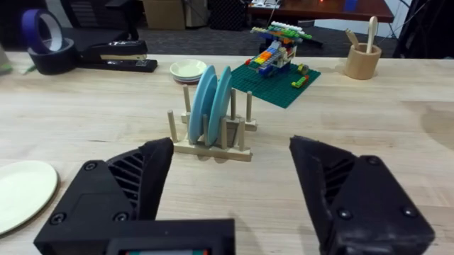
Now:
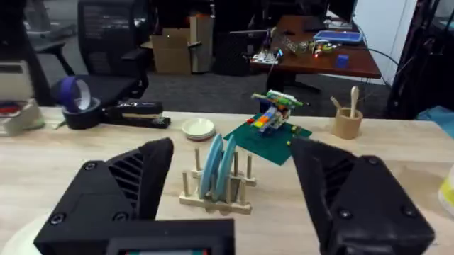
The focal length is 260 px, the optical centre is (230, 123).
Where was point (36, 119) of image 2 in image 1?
[2, 64]
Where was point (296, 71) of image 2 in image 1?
[299, 17]
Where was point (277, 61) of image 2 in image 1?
[278, 6]
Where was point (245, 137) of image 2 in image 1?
[243, 78]
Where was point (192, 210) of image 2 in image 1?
[182, 157]
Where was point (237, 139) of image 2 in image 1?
[233, 79]
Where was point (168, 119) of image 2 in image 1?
[154, 62]
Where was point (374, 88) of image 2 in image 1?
[379, 41]
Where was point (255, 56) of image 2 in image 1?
[253, 1]
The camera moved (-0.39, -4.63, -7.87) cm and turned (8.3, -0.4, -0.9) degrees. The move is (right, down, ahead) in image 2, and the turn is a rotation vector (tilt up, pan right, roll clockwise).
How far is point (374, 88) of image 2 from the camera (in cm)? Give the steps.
Match in image 1: (379, 41)
Lens distortion: small
With the camera's turn undone = (379, 41) rotated by (-8.3, 0.4, 0.9) degrees = (377, 83)
Parallax in y = 83 - 88 = -5 px, too small to triangulate
Depth by eye: about 295.9 cm
